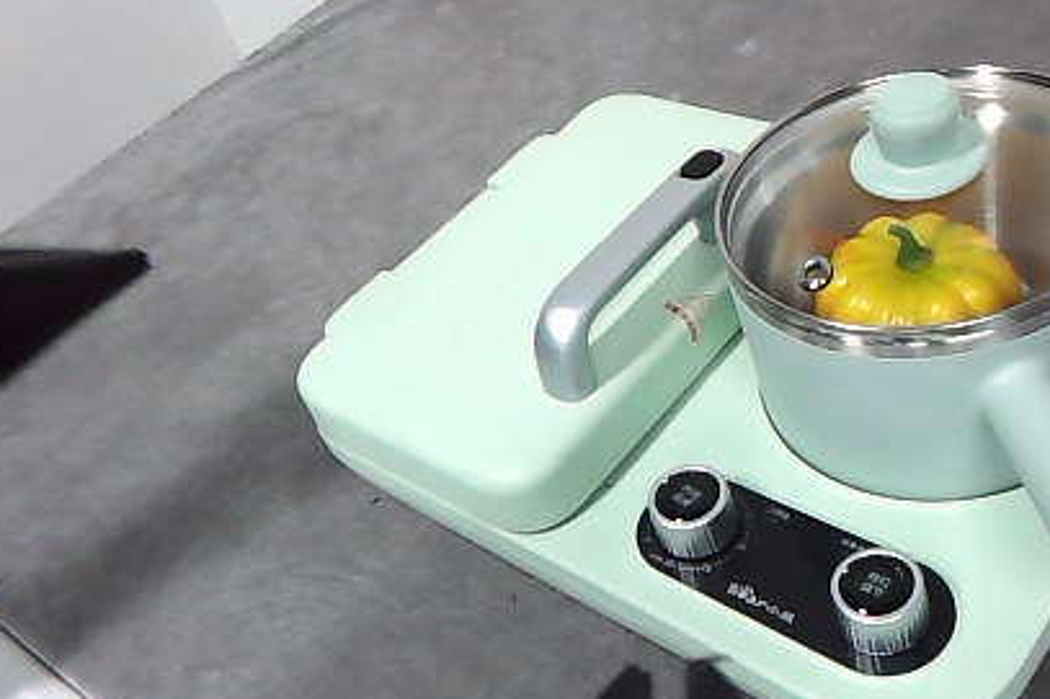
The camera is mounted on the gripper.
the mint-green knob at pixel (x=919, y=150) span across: 0.042 meters.
